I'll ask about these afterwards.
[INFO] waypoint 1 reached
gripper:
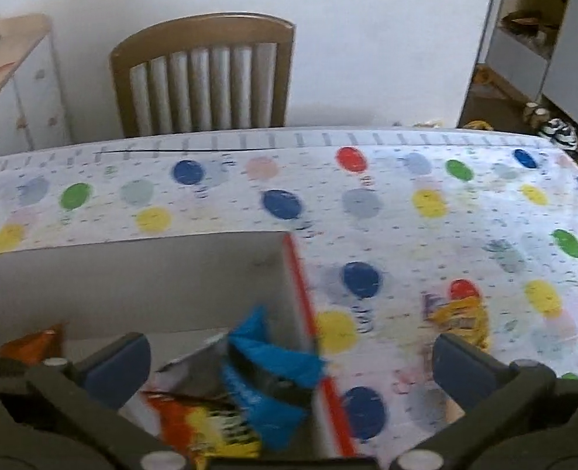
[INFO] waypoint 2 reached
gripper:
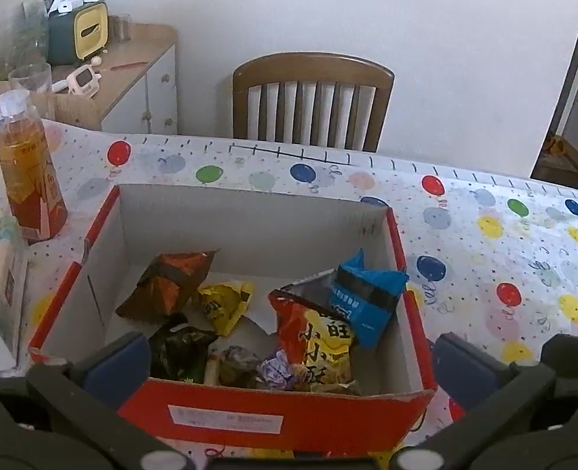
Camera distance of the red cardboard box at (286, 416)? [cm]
27.3 centimeters.
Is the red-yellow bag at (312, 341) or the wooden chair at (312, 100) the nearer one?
The red-yellow bag sits closer.
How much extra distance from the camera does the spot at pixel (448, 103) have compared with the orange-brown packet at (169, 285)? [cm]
90.7 centimeters behind.
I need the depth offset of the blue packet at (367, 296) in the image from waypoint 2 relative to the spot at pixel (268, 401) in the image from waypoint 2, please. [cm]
Approximately 8.6 centimeters.
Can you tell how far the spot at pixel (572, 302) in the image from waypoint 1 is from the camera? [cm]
About 39.6 centimeters from the camera.
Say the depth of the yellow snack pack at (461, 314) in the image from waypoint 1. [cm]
33.9 centimeters from the camera.
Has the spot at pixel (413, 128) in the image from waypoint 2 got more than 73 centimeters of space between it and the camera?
Yes.
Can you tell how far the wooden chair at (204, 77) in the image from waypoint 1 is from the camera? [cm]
The camera is 99.2 centimeters from the wooden chair at (204, 77) in the image from waypoint 1.
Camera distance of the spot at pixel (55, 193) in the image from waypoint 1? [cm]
It's roughly 46.6 centimeters from the lens.
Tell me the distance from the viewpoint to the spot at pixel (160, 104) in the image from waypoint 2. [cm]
It's roughly 109.2 centimeters from the lens.
